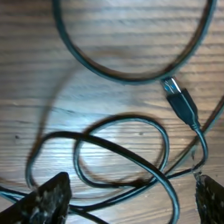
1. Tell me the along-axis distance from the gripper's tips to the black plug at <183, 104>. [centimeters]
7.9
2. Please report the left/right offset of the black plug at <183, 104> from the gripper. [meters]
right 0.040
